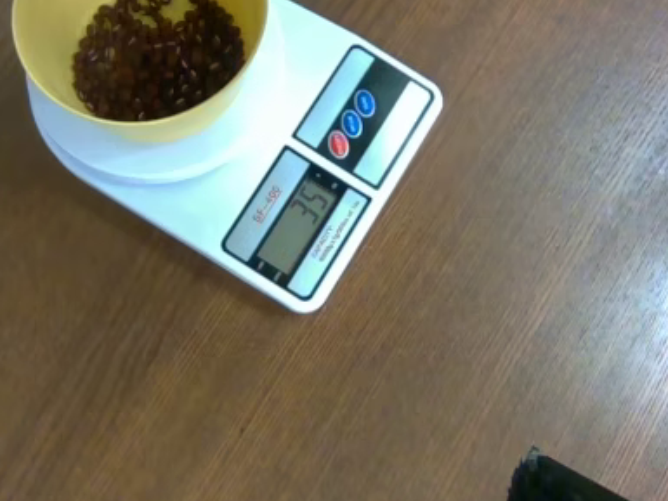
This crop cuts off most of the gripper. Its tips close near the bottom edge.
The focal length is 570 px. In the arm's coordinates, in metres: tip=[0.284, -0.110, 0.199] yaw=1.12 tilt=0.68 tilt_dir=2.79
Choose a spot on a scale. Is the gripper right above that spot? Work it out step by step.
Scale: at (307, 56)
Spot straight below the gripper: (285, 430)
Error right in the image ≈ 0.014 m
Error up in the image ≈ 0.206 m
Image right, in the arm's axes = (cos(yaw), sin(yaw)) = (cos(1.12), sin(1.12)) = (0.436, 0.900)
Image up, in the arm's axes = (-sin(yaw), cos(yaw)) = (-0.900, 0.436)
Move = error right · image right + error up · image up = 0.014 · (0.436, 0.900) + 0.206 · (-0.900, 0.436) = (-0.179, 0.102) m
Target = tip + move = (0.284, -0.110) + (-0.179, 0.102) = (0.105, -0.008) m
Length of the move = √((-0.179)² + 0.102²) = 0.206 m
Lined up (within 0.02 m)? 0.206 ≥ 0.02, so no
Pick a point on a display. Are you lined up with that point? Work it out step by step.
Display: at (299, 212)
Spot straight below the gripper: (285, 430)
Error right in the image ≈ 0.008 m
Error up in the image ≈ 0.115 m
Image right, in the arm's axes = (cos(yaw), sin(yaw)) = (cos(1.12), sin(1.12)) = (0.436, 0.900)
Image up, in the arm's axes = (-sin(yaw), cos(yaw)) = (-0.900, 0.436)
Move = error right · image right + error up · image up = 0.008 · (0.436, 0.900) + 0.115 · (-0.900, 0.436) = (-0.100, 0.057) m
Target = tip + move = (0.284, -0.110) + (-0.100, 0.057) = (0.184, -0.053) m
Length of the move = √((-0.100)² + 0.057²) = 0.115 m
Lined up (within 0.02 m)? 0.115 ≥ 0.02, so no
